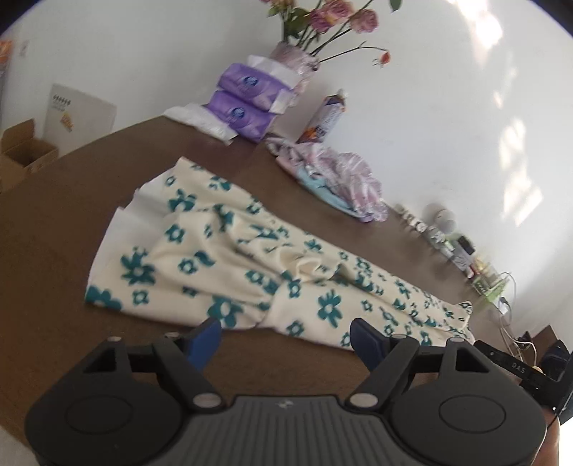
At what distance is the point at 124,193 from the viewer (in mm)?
220

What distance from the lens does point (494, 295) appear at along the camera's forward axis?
2.696 feet

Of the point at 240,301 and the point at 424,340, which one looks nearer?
the point at 240,301

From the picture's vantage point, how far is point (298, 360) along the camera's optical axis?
200mm

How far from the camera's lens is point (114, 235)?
0.178 meters

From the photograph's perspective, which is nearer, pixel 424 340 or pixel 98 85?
pixel 424 340

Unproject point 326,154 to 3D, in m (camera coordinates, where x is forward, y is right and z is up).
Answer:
(0.519, 0.082, 0.217)

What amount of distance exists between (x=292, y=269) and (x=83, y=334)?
0.166 m

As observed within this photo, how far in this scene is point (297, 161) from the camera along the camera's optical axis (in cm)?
49.8

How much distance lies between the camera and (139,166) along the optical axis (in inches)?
10.36

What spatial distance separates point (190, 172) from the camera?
0.269 m

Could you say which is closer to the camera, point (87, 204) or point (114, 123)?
point (87, 204)

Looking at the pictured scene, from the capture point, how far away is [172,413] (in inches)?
1.94

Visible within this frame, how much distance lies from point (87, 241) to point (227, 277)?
0.117 meters

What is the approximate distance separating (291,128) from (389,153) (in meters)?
0.307

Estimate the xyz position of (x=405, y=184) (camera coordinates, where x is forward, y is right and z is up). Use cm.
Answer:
(78.0, 38.8, 24.3)

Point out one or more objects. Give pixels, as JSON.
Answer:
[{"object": "cardboard box", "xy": [22, 154]}, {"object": "brown table", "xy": [54, 215]}]

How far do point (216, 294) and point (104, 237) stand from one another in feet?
0.340
